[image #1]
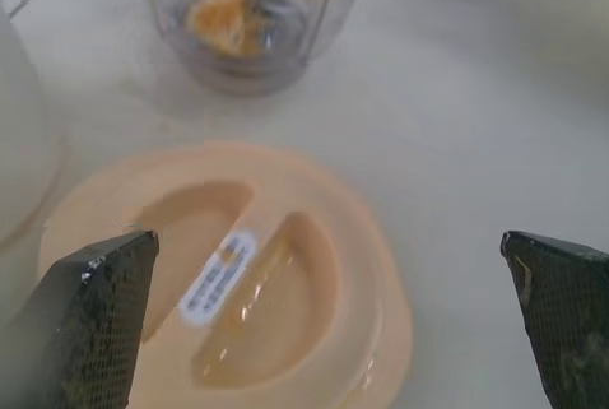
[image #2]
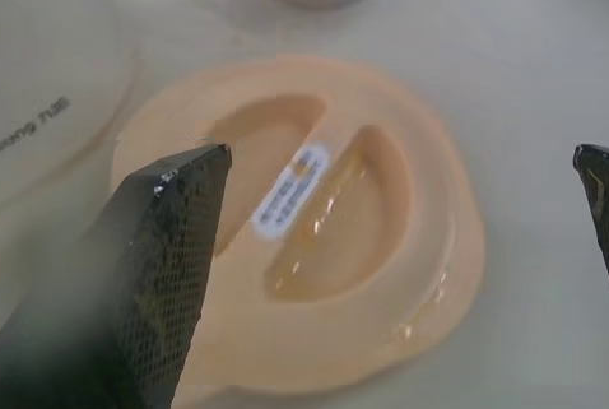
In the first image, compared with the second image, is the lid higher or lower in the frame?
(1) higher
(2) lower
2
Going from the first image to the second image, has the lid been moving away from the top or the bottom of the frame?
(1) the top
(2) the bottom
2
